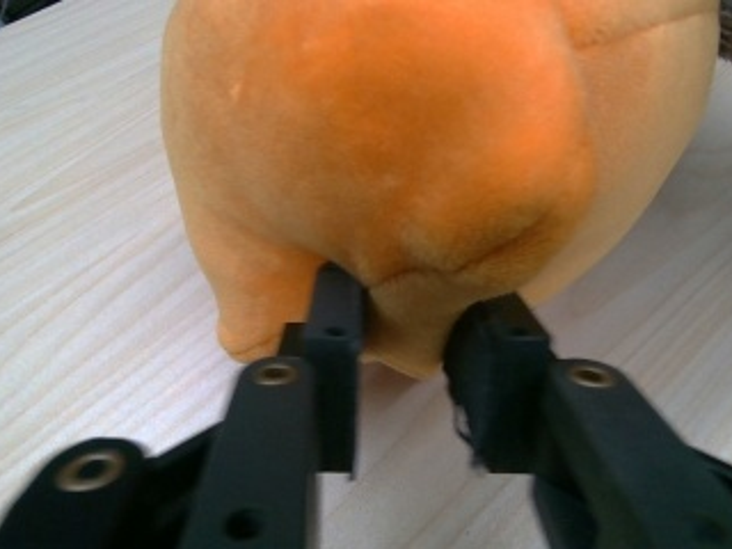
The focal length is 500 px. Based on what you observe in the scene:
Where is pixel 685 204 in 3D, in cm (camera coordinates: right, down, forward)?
(11.3, -2.5, 17.6)

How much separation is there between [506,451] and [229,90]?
6.9 centimetres

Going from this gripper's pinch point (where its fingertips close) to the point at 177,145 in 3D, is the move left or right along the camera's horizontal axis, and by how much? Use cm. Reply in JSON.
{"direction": "left", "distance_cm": 4.3}

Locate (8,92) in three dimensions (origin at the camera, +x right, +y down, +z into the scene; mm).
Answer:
(-191, -97, 261)

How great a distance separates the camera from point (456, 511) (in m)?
0.128

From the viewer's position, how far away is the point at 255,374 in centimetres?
6.8

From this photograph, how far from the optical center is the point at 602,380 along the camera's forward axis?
0.064m

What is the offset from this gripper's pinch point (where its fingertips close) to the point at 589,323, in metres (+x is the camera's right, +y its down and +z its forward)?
(0.060, 0.008, 0.040)

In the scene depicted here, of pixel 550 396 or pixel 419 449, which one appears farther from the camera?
pixel 419 449

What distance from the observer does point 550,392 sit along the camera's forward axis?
65mm

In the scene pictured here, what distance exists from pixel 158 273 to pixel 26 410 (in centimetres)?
6.0

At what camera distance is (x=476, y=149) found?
6.8cm

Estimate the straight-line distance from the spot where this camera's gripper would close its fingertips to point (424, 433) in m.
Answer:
0.046

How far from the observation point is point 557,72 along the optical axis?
0.068 metres

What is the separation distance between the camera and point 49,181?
0.216 meters

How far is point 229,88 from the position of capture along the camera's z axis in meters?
0.076

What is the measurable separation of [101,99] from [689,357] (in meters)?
0.274

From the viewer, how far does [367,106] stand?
6.8 centimetres

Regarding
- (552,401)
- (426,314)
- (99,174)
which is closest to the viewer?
(552,401)

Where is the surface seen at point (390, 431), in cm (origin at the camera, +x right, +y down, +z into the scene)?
(0.7, 4.5, 14.1)

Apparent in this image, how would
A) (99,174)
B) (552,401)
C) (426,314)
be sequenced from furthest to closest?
(99,174), (426,314), (552,401)

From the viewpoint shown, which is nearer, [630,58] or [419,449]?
[630,58]

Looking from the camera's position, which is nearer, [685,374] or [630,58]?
[630,58]

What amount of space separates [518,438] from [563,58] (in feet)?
0.179

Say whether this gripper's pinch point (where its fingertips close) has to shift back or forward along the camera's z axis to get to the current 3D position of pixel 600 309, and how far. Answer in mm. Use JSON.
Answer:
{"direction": "forward", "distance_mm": 42}
